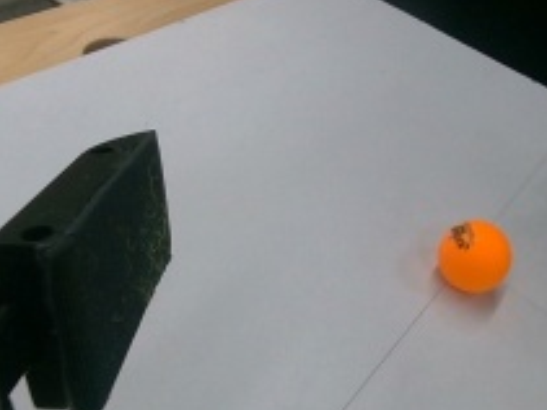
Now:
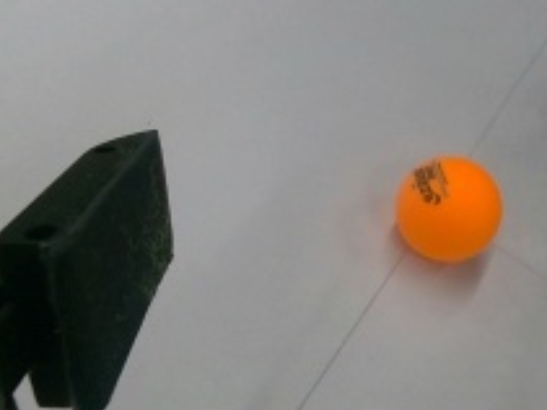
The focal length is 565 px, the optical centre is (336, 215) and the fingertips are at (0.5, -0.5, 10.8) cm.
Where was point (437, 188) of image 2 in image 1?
[467, 239]
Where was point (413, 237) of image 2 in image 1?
[449, 273]
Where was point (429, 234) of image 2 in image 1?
[460, 271]
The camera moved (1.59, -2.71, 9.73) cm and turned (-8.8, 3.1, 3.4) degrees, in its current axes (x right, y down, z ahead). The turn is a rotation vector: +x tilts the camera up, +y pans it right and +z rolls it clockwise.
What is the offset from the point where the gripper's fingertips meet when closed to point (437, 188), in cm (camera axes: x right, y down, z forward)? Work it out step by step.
Same point in image 1: (467, 239)
Lens distortion: small
Corrected for the turn = (467, 239) rotated by (8.8, -3.1, -3.4) degrees = (434, 145)
Shift in y = 145 - 188 = -43 px
Pixels from centre = 145 - 215 = -70 px
Depth = (focal length * move down - pixels from centre * move ahead) / shift = (565 * (-2.71) - (-70) * 9.73) / (-43) = (-1531.15 - (-681.1)) / (-43) = -850.05 / (-43) = 19.8 cm
Right of the camera = (x - centre x) * depth / focal length = (437 - 336) * 19.8 / 565 = 3.5 cm
Down from the camera = (y - centre y) * depth / focal length = (188 - 215) * 19.8 / 565 = -0.9 cm
From the fingertips = (right, down, depth) - fingertips = (3.5, -0.9, 19.8) - (0.5, -0.5, 10.8) = (3.0, -0.4, 9.0) cm
Between the fingers? no
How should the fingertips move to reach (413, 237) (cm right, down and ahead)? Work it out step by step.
Same point in image 1: (449, 273)
Lens distortion: small
Corrected for the turn = (449, 273) rotated by (8.8, -3.1, -3.4) degrees = (418, 180)
Shift in y = 180 - 237 = -57 px
Pixels from centre = 180 - 215 = -35 px
Depth = (focal length * move down - pixels from centre * move ahead) / shift = (565 * (-2.71) - (-35) * 9.73) / (-57) = (-1531.15 - (-340.55)) / (-57) = -1190.6 / (-57) = 20.9 cm
Right of the camera = (x - centre x) * depth / focal length = (413 - 336) * 20.9 / 565 = 2.8 cm
Down from the camera = (y - centre y) * depth / focal length = (237 - 215) * 20.9 / 565 = 0.8 cm
From the fingertips = (right, down, depth) - fingertips = (2.8, 0.8, 20.9) - (0.5, -0.5, 10.8) = (2.3, 1.3, 10.1) cm
Between the fingers? no
